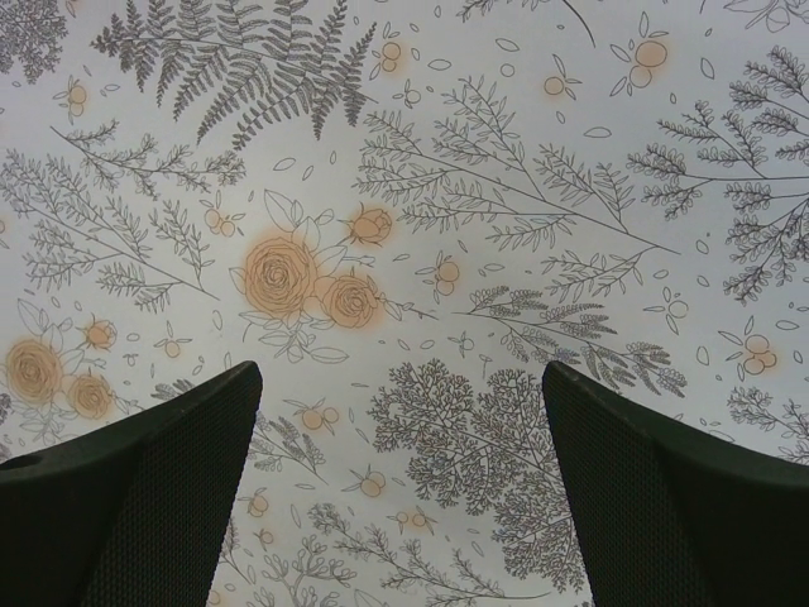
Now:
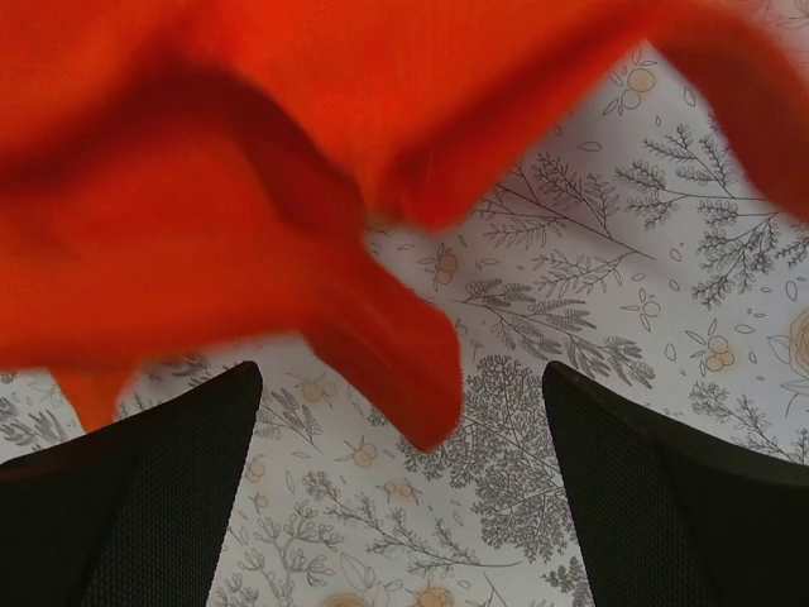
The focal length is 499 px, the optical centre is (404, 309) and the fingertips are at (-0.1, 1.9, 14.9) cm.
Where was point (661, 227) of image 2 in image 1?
[683, 217]
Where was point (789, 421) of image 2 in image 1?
out of view
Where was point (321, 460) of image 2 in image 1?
[327, 492]
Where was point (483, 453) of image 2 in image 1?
[500, 476]
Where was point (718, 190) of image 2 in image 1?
[747, 171]
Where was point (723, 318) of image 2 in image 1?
[761, 314]
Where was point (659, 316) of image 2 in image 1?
[687, 317]
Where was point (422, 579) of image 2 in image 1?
out of view
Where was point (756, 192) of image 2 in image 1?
[791, 171]
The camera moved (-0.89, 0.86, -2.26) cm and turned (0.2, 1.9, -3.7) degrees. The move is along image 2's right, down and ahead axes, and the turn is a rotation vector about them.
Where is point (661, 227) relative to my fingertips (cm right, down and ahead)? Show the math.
Same point in image 1: (683, 217)
Lens distortion: small
Without the rotation = (683, 217) rotated by (-0.2, -1.9, 3.7) degrees = (667, 238)
Parallax in y = 238 - 227 = 11 px
Pixels from centre = 238 - 309 = -71 px
Depth = (focal length × move down - pixels from centre × move ahead) / parallax = (499 × 0.86 - (-71) × (-2.26)) / 11 = (429.14 - 160.46) / 11 = 268.68 / 11 = 24.4 cm
Right of the camera = (x - centre x) × depth / focal length = (661 - 404) × 24.4 / 499 = 12.6 cm
Down from the camera = (y - centre y) × depth / focal length = (227 - 309) × 24.4 / 499 = -4.0 cm
From the fingertips = (right, down, depth) - fingertips = (12.6, -4.0, 24.4) - (-0.1, 1.9, 14.9) = (12.7, -5.9, 9.5) cm
Between the fingers? no
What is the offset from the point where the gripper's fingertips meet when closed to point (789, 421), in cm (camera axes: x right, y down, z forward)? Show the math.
Same point in image 1: out of view, so can't triangulate
Depth by eye ≈ 24.5 cm
Right of the camera ≈ 19.2 cm
Down from the camera ≈ 5.6 cm
From the fingertips = (right, down, depth) - fingertips = (19.2, 5.6, 24.5) - (-0.1, 1.9, 14.9) = (19.3, 3.7, 9.6) cm
Between the fingers? no
